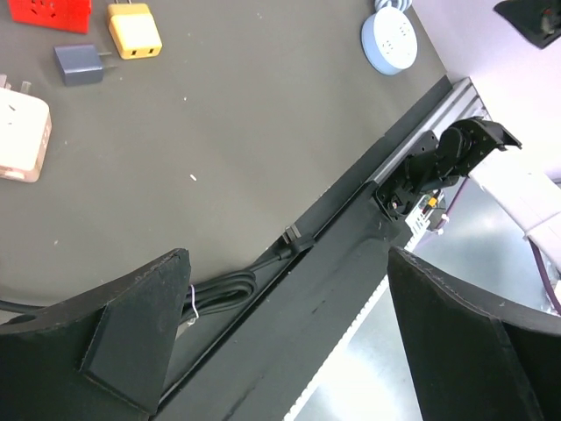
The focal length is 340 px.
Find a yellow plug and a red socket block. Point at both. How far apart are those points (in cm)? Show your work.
Yellow plug: at (133, 30), depth ≈ 33.9 cm
Red socket block: at (65, 15), depth ≈ 31.1 cm
Difference in the image plane ≈ 5.0 cm
Depth difference = 33.9 − 31.1 = 2.8 cm
Total distance = √(difference in the image plane² + depth difference²) = √(5.0² + 2.8²) = 5.7 cm
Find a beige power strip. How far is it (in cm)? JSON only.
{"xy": [24, 114], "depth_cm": 25.7}
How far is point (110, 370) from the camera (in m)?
0.084
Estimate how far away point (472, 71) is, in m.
0.702
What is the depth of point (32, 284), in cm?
29.0
